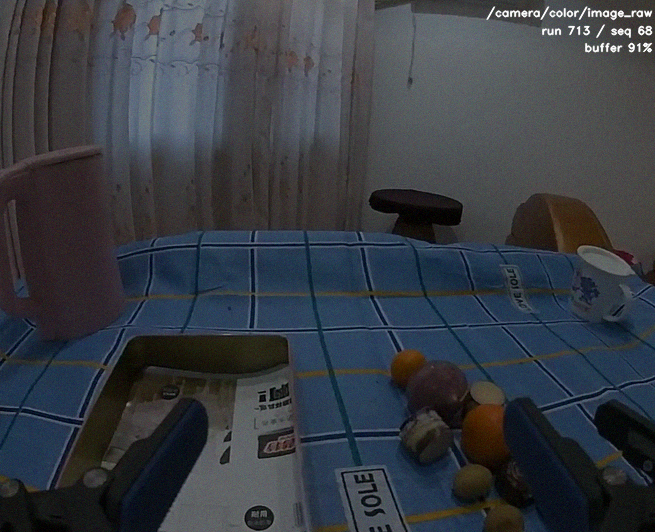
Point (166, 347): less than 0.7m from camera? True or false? true
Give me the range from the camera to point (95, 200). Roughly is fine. approx. 0.3m
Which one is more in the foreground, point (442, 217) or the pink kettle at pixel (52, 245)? the pink kettle at pixel (52, 245)
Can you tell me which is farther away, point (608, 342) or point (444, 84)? point (444, 84)
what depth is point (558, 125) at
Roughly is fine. approx. 2.0m
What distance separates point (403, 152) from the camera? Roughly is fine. approx. 2.6m
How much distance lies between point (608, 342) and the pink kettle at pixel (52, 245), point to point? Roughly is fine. approx. 0.7m
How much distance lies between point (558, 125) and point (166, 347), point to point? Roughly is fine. approx. 2.7m
